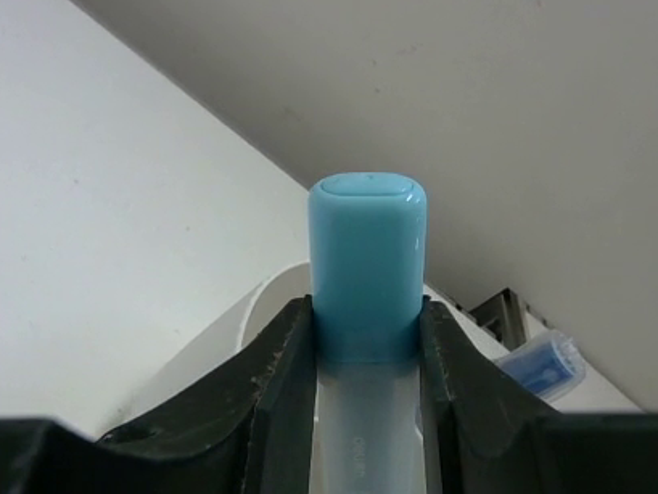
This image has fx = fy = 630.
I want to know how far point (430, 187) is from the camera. Around 0.546m.
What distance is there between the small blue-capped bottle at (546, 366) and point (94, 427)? That's roughly 0.171m.
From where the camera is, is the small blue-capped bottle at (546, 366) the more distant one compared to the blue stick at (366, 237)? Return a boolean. true
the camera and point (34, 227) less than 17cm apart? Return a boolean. false
